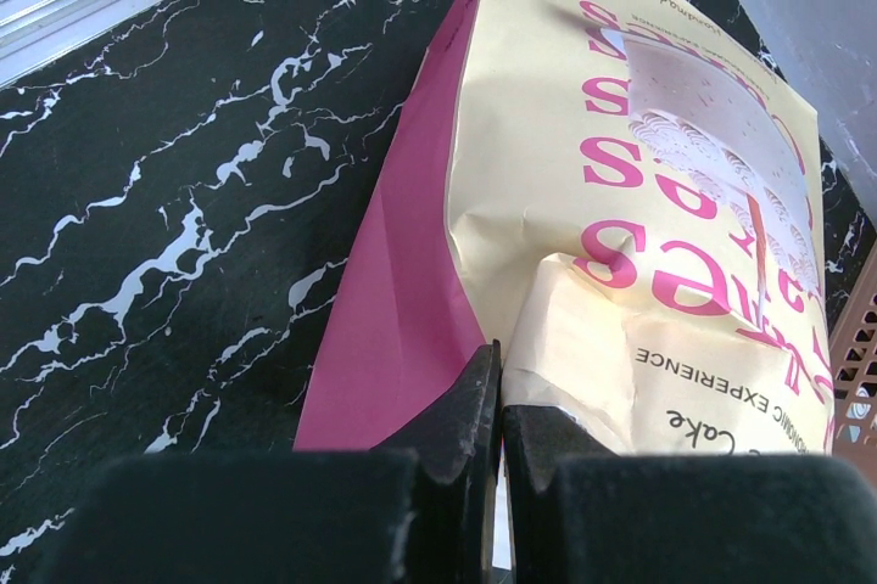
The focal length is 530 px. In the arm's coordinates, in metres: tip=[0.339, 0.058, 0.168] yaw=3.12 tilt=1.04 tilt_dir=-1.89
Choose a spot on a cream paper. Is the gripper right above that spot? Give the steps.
Cream paper: pixel (632, 213)
Where the gripper would land: (500, 363)
Error right in the picture ≈ 0.025 m
Error up in the picture ≈ 0.040 m
Picture right, in the arm's axes = (cos(yaw), sin(yaw)) = (cos(3.12), sin(3.12)) = (-1.000, 0.022)
Picture up, in the arm's axes = (-sin(yaw), cos(yaw)) = (-0.022, -1.000)
Move = error right × picture right + error up × picture up = 0.025 × (-1.000, 0.022) + 0.040 × (-0.022, -1.000) = (-0.026, -0.039) m
New position = tip + move = (0.339, 0.058) + (-0.026, -0.039) = (0.313, 0.019) m
Distance to move = √((-0.026)² + (-0.039)²) = 0.047 m
Lined up (within 0.02 m)? 0.047 ≥ 0.02, so no
